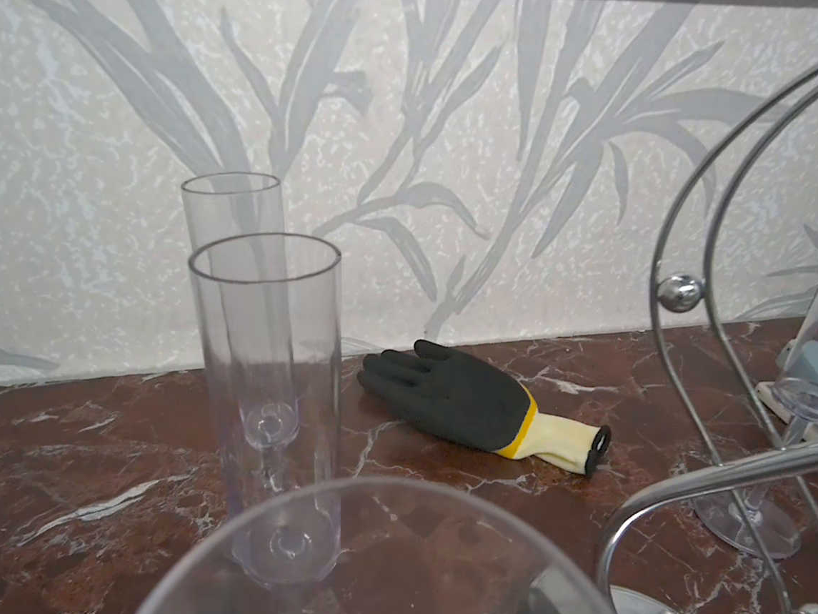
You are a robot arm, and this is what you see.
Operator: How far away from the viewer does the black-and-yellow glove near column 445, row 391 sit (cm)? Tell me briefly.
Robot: Close to 46 cm.
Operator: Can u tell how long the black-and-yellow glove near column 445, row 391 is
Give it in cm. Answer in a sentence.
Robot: That's around 25 cm.
